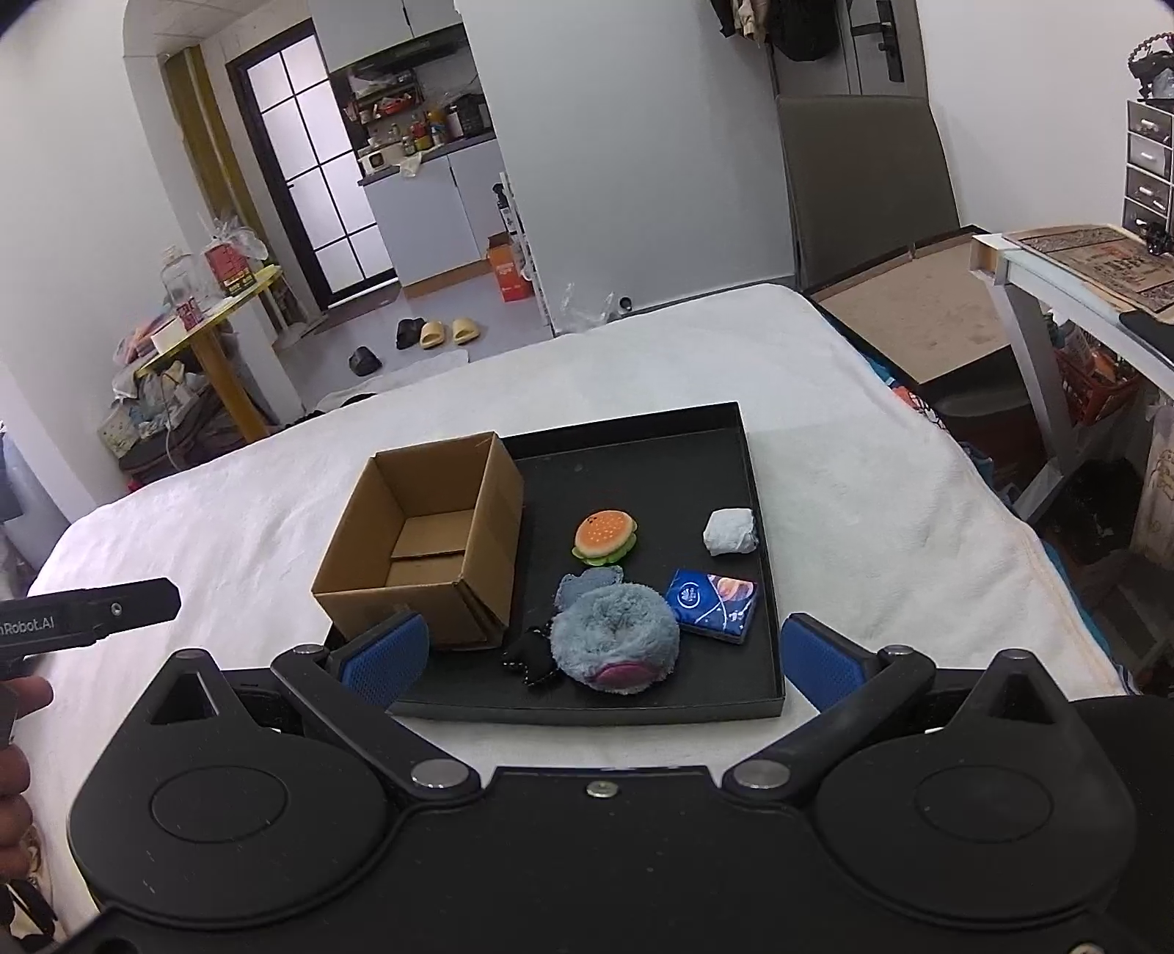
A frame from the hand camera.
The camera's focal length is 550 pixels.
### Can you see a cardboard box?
yes

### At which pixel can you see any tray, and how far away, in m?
[764, 588], 0.45 m

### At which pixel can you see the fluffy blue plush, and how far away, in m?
[615, 637], 0.40 m

